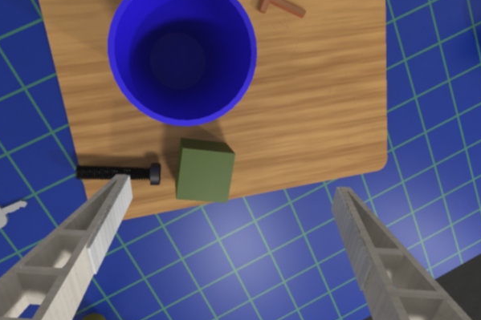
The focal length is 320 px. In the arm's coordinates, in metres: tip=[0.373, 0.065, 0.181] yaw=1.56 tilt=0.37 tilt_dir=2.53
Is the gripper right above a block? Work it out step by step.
Block: at (204, 171)
Spot straight below the gripper: (194, 124)
Error right in the picture ≈ 0.004 m
Error up in the picture ≈ -0.030 m
Picture right, in the arm's axes = (cos(yaw), sin(yaw)) = (cos(1.56), sin(1.56)) = (0.011, 1.000)
Picture up, in the arm's axes = (-sin(yaw), cos(yaw)) = (-1.000, 0.011)
Move = error right × picture right + error up × picture up = 0.004 × (0.011, 1.000) + (-0.030) × (-1.000, 0.011) = (0.030, 0.004) m
New position = tip + move = (0.373, 0.065) + (0.030, 0.004) = (0.403, 0.069) m
Distance to move = √(0.030² + 0.004²) = 0.030 m
Lined up (within 0.02 m)? 0.030 ≥ 0.02, so no
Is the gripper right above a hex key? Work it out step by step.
Hex key: at (279, 4)
Spot straight below the gripper: (194, 124)
Error right in the picture ≈ 0.066 m
Error up in the picture ≈ 0.102 m
Picture right, in the arm's axes = (cos(yaw), sin(yaw)) = (cos(1.56), sin(1.56)) = (0.011, 1.000)
Picture up, in the arm's axes = (-sin(yaw), cos(yaw)) = (-1.000, 0.011)
Move = error right × picture right + error up × picture up = 0.066 × (0.011, 1.000) + 0.102 × (-1.000, 0.011) = (-0.101, 0.067) m
New position = tip + move = (0.373, 0.065) + (-0.101, 0.067) = (0.272, 0.132) m
Distance to move = √((-0.101)² + 0.067²) = 0.121 m
Lined up (within 0.02 m)? 0.121 ≥ 0.02, so no
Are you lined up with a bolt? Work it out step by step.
Bolt: at (112, 171)
Spot straight below the gripper: (194, 124)
Error right in the picture ≈ -0.066 m
Error up in the picture ≈ -0.038 m
Picture right, in the arm's axes = (cos(yaw), sin(yaw)) = (cos(1.56), sin(1.56)) = (0.011, 1.000)
Picture up, in the arm's axes = (-sin(yaw), cos(yaw)) = (-1.000, 0.011)
Move = error right × picture right + error up × picture up = -0.066 × (0.011, 1.000) + (-0.038) × (-1.000, 0.011) = (0.037, -0.066) m
New position = tip + move = (0.373, 0.065) + (0.037, -0.066) = (0.410, -0.001) m
Distance to move = √(0.037² + (-0.066)²) = 0.076 m
Lined up (within 0.02 m)? 0.076 ≥ 0.02, so no
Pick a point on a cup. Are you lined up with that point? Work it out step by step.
Cup: at (182, 49)
Spot straight below the gripper: (194, 124)
Error right in the picture ≈ -0.012 m
Error up in the picture ≈ 0.062 m
Picture right, in the arm's axes = (cos(yaw), sin(yaw)) = (cos(1.56), sin(1.56)) = (0.011, 1.000)
Picture up, in the arm's axes = (-sin(yaw), cos(yaw)) = (-1.000, 0.011)
Move = error right × picture right + error up × picture up = -0.012 × (0.011, 1.000) + 0.062 × (-1.000, 0.011) = (-0.062, -0.011) m
New position = tip + move = (0.373, 0.065) + (-0.062, -0.011) = (0.311, 0.054) m
Distance to move = √((-0.062)² + (-0.011)²) = 0.063 m
Lined up (within 0.02 m)? 0.063 ≥ 0.02, so no
